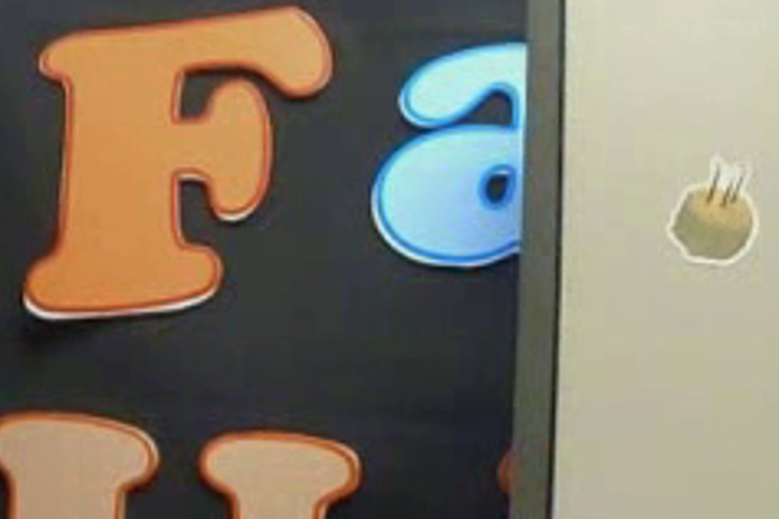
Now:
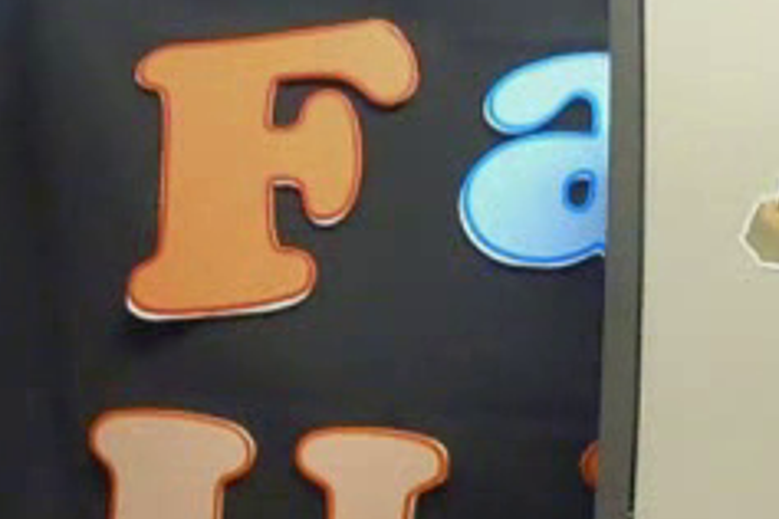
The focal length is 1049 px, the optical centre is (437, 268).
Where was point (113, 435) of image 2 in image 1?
[12, 439]
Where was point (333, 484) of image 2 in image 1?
[238, 492]
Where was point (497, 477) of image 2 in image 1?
[407, 486]
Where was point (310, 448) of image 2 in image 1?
[215, 454]
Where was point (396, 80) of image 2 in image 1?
[309, 70]
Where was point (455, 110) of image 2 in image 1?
[369, 102]
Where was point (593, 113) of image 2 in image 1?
[512, 106]
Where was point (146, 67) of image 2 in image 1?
[50, 56]
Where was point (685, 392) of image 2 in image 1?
[606, 397]
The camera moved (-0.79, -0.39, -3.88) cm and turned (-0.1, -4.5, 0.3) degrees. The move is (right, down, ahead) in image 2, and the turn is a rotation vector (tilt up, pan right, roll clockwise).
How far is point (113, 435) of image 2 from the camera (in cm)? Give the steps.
In image 1: (12, 439)
Lens distortion: too large to triangulate
Depth by eye ≈ 95.3 cm
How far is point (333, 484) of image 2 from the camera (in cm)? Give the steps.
In image 1: (238, 492)
Lens distortion: too large to triangulate
Depth by eye ≈ 92.4 cm
